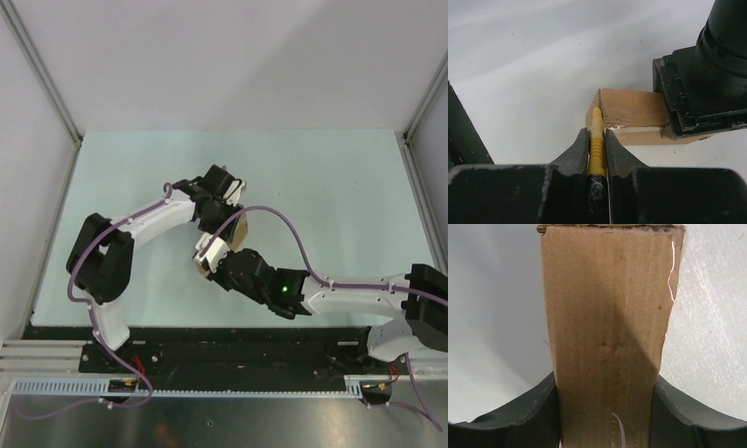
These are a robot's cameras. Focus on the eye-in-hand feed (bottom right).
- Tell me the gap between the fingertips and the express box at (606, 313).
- 0.063 m
